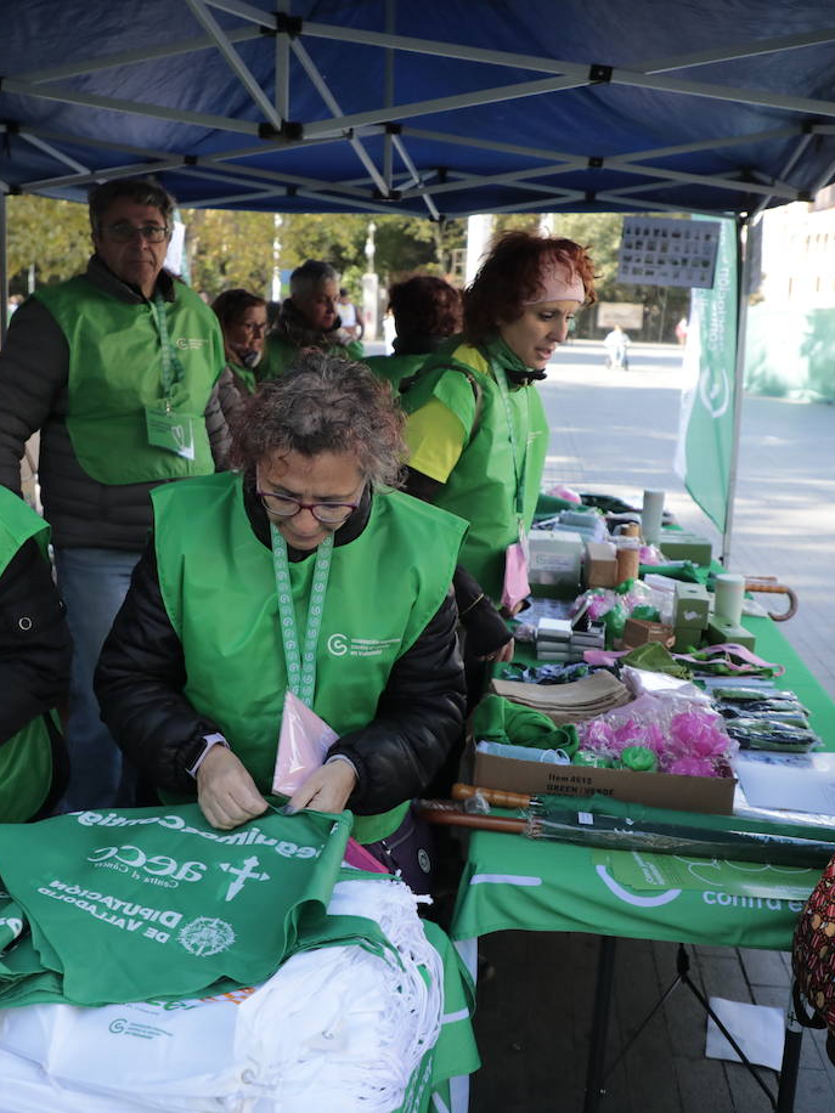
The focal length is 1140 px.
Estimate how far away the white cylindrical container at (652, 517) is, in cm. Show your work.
Endpoints: (655, 490), (648, 545)
Physical span ≈ 24.0 cm
Apparent span = √((655 - 648)² + (545 - 490)²) = 55 px
Distance from the camera = focal length · physical span / apparent span = 1140 · 24.0 / 55 = 497.5 cm
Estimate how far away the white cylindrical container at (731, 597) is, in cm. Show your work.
Endpoints: (730, 572), (727, 628)
Physical span ≈ 17.7 cm
Apparent span = √((730 - 727)² + (628 - 572)²) = 56 px
Distance from the camera = focal length · physical span / apparent span = 1140 · 17.7 / 56 = 360.3 cm
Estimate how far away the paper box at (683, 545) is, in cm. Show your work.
Endpoints: (659, 545), (713, 557)
Physical span ≈ 22.5 cm
Apparent span = √((713 - 659)² + (557 - 545)²) = 55 px
Distance from the camera = focal length · physical span / apparent span = 1140 · 22.5 / 55 = 466.4 cm
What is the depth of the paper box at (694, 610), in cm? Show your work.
Endpoints: (695, 583), (695, 631)
Physical span ≈ 14.9 cm
Apparent span = 631 - 583 = 48 px
Distance from the camera = focal length · physical span / apparent span = 1140 · 14.9 / 48 = 353.9 cm
